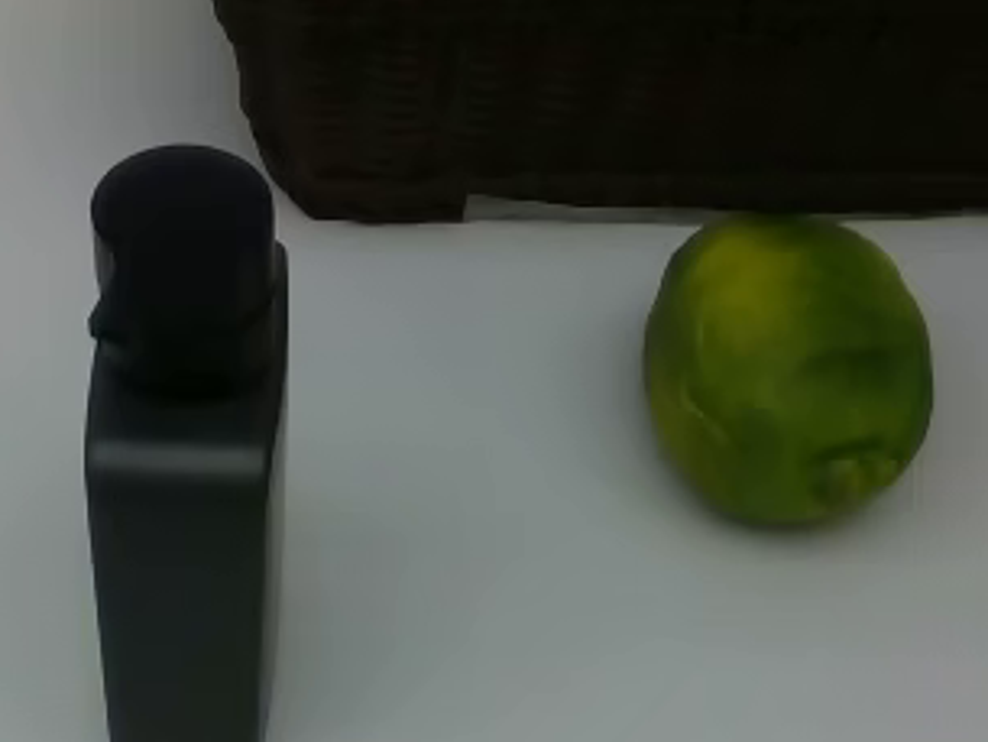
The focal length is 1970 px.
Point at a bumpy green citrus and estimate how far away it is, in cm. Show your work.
Position in the image: (792, 374)
Edges: (787, 218), (787, 529)
Span in pixels = 529 - 218 = 311 px
True span ~ 7.3 cm
Distance from the camera = focal length * true span / span in pixels = 1970 * 7.3 / 311 = 46.2 cm
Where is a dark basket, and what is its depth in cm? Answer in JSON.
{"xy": [714, 34], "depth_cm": 47.8}
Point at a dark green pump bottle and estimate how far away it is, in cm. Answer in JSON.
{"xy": [189, 500], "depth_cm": 35.1}
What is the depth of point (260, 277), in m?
0.343
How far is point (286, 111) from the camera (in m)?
0.503
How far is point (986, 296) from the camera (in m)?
0.535
